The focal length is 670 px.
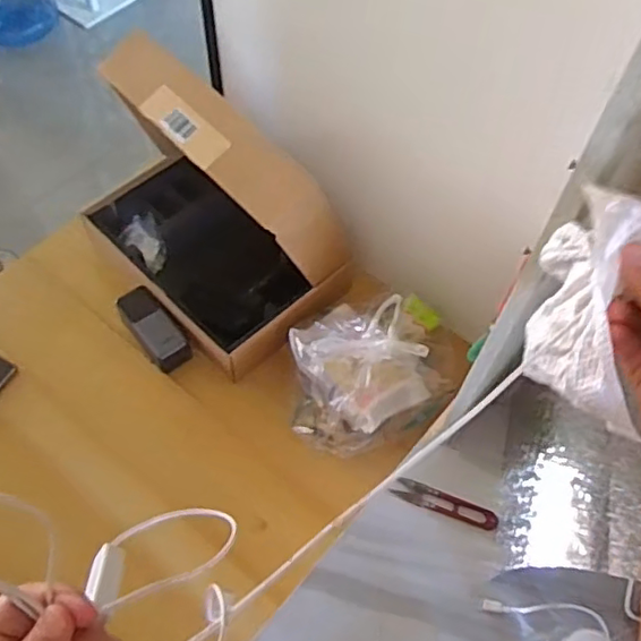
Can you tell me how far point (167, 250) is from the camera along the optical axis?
1.054 meters

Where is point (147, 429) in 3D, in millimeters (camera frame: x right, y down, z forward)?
(-248, 157, 959)

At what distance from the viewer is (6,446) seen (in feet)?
3.049

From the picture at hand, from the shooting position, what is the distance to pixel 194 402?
966 millimetres

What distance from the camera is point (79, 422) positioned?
3.133ft

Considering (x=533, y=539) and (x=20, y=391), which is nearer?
(x=533, y=539)

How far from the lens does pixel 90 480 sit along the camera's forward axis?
3.069 feet

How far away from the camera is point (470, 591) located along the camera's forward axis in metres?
0.680

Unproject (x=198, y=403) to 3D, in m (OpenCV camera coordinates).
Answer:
(-0.176, 0.121, 0.966)

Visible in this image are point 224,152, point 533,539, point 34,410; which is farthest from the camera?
point 34,410

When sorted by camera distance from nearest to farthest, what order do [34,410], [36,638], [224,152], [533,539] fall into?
1. [36,638]
2. [533,539]
3. [224,152]
4. [34,410]

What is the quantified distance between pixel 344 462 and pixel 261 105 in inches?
20.20

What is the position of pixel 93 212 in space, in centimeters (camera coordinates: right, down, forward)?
(-34.5, -16.3, 102.4)

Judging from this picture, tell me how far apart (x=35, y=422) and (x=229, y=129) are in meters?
0.492

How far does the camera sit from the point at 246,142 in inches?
32.36

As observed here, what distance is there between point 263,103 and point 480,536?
64.6 cm

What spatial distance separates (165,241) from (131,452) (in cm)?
32.7

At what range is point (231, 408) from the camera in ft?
3.143

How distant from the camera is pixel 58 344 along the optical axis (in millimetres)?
986

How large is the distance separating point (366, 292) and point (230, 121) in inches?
13.73

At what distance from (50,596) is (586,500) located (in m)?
0.470

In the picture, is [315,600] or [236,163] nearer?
[315,600]
